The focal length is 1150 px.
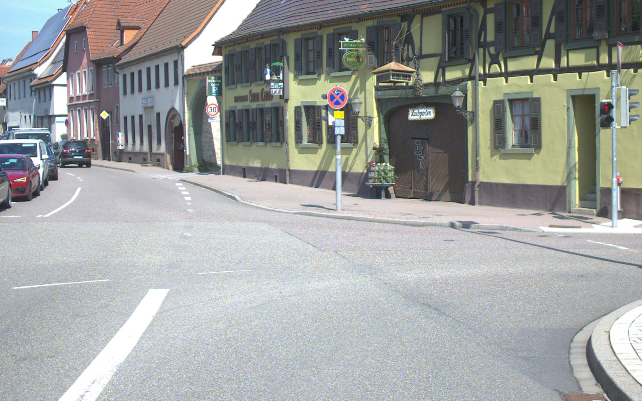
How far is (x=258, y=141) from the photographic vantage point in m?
48.9

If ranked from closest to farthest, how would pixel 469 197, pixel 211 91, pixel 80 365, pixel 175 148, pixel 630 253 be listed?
pixel 80 365
pixel 630 253
pixel 469 197
pixel 211 91
pixel 175 148

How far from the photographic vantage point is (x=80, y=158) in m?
66.9

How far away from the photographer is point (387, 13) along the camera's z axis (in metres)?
37.3

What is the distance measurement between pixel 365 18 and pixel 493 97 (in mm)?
7136

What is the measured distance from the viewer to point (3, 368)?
9.02m

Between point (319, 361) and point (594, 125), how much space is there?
2251 cm

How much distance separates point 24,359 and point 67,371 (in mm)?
784

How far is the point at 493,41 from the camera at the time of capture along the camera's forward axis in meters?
33.5

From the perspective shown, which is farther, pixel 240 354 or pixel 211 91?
pixel 211 91

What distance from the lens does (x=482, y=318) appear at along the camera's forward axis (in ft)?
39.0

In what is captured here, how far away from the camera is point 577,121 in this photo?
30.7 meters

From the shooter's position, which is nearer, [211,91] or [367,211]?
[367,211]

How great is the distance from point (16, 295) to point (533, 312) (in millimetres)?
6105

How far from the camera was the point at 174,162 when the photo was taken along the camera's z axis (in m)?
62.3

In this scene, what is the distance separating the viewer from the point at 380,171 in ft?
124

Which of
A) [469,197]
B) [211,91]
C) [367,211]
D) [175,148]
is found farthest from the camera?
[175,148]

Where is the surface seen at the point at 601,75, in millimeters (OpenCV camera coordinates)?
(7355, -3124, 29815)

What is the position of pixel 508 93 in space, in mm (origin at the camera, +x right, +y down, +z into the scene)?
(5458, -2968, 33054)

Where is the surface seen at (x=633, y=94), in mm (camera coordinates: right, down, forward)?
(7910, -2558, 28801)

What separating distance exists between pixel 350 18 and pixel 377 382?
32.4 metres

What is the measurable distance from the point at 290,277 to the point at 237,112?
35.6m

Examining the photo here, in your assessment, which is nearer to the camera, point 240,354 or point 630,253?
point 240,354
